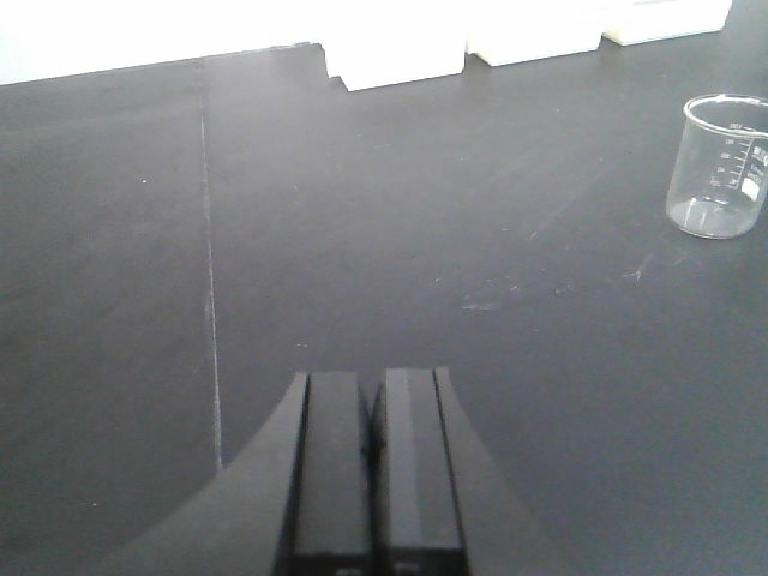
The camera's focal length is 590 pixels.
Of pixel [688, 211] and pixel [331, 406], pixel [688, 211] is lower.
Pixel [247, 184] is 0 millimeters above the table.
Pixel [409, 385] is 147 millimeters above the table.
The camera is 228 millimeters above the table.
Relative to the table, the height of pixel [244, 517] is 159 millimeters.
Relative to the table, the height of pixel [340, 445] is 149 millimeters.
